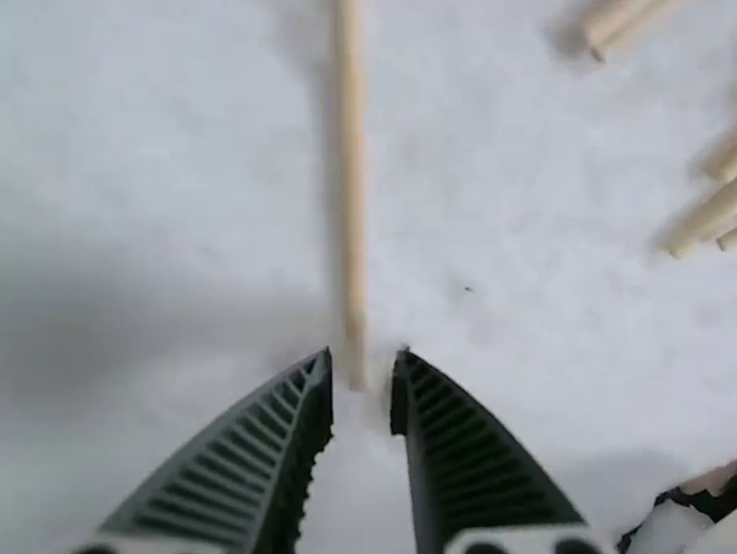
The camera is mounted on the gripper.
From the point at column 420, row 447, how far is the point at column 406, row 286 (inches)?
2.0

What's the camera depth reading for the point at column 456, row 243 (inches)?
5.5

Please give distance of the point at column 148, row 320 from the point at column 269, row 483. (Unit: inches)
2.4

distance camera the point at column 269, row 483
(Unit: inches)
3.7

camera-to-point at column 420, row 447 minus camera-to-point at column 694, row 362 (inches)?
-3.3

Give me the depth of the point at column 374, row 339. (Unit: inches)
6.0

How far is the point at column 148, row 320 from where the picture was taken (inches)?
5.3

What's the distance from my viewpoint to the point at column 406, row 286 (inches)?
5.7

